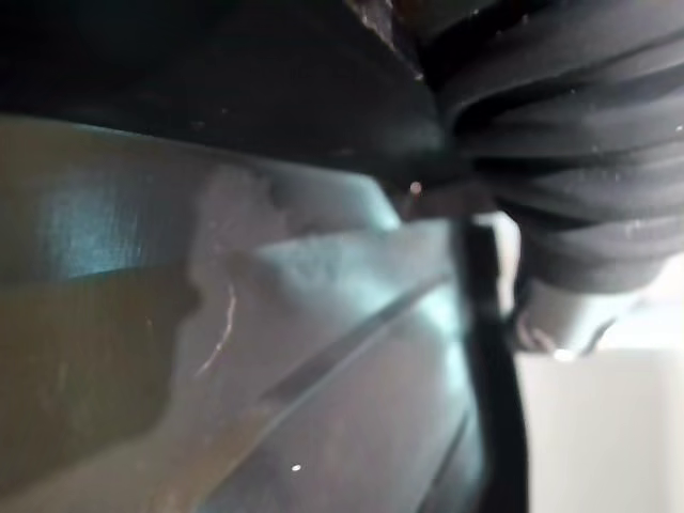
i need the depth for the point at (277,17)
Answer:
4.8 centimeters
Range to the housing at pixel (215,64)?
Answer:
5.6 centimeters
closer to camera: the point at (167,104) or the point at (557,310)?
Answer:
the point at (167,104)
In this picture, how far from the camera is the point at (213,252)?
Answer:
7.4 centimeters
